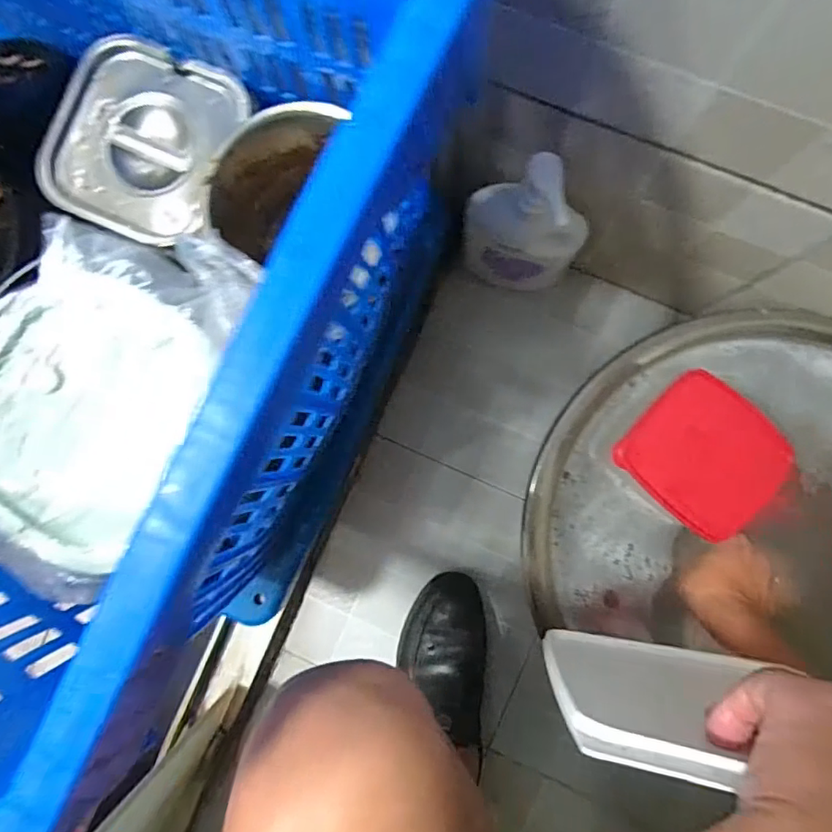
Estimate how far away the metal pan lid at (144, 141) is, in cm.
40.3
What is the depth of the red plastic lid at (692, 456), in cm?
46.2
